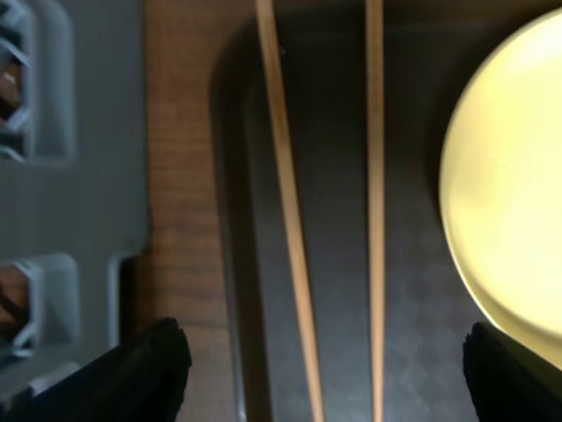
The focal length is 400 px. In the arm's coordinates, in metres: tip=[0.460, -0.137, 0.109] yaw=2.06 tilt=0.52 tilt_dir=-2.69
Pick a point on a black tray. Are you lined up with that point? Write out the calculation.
Black tray: at (449, 22)
Going straight down, the gripper lands at: (318, 279)
Offset right in the image ≈ 0.068 m
Offset up in the image ≈ 0.137 m
Image right, in the arm's axes = (cos(yaw), sin(yaw)) = (cos(2.06), sin(2.06)) = (-0.470, 0.883)
Image up, in the arm's axes = (-sin(yaw), cos(yaw)) = (-0.883, -0.470)
Move = offset right · image right + offset up · image up = 0.068 · (-0.470, 0.883) + 0.137 · (-0.883, -0.470) = (-0.153, -0.004) m
Target = tip + move = (0.460, -0.137) + (-0.153, -0.004) = (0.307, -0.141) m
Distance to move = √((-0.153)² + (-0.004)²) = 0.153 m
Lined up (within 0.02 m)? 0.153 ≥ 0.02, so no
